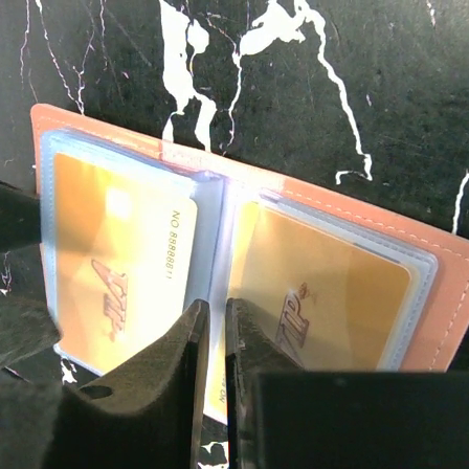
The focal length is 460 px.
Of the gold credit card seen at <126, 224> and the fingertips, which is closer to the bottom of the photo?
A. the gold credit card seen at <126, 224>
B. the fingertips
B. the fingertips
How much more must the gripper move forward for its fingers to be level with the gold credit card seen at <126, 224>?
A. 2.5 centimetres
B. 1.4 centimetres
A. 2.5 centimetres
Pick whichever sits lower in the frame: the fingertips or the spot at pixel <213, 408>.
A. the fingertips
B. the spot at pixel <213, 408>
B. the spot at pixel <213, 408>
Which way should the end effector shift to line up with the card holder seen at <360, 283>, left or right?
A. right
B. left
A. right
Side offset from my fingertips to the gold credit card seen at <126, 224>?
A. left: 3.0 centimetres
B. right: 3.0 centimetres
A. left: 3.0 centimetres
